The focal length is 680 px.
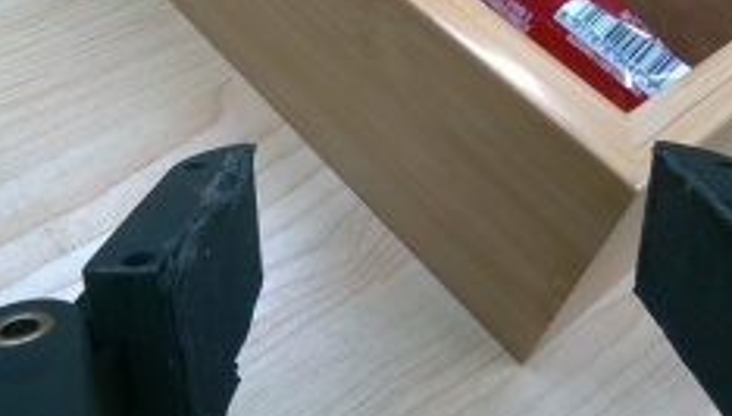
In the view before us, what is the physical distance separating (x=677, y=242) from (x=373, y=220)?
0.11 m

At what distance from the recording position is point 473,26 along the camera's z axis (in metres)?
0.13

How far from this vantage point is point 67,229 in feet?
0.59

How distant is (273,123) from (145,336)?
13.9cm

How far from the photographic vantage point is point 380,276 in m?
0.18

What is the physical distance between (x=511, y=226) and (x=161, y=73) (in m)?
0.13

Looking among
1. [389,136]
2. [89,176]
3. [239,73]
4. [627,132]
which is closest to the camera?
[627,132]

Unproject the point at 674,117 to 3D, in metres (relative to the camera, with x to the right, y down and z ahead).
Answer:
(0.056, -0.016, 0.119)

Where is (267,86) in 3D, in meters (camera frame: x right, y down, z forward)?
(-0.029, -0.036, 0.206)

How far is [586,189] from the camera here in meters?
0.12

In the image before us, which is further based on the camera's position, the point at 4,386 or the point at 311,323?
the point at 311,323

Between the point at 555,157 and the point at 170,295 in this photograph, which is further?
the point at 555,157

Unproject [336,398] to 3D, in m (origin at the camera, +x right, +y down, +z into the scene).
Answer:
(-0.007, 0.045, 0.160)

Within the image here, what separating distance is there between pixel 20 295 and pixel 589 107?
139 mm

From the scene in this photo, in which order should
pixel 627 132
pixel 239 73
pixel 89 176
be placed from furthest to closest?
pixel 239 73
pixel 89 176
pixel 627 132

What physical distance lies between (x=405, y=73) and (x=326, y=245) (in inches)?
2.29

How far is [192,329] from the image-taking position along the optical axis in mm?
78

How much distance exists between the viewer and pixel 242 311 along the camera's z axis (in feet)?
0.32

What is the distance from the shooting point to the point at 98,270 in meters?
0.07

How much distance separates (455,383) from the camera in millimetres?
164

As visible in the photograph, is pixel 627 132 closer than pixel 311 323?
Yes

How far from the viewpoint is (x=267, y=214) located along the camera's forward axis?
0.19 metres

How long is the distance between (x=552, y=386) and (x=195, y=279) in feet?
0.37
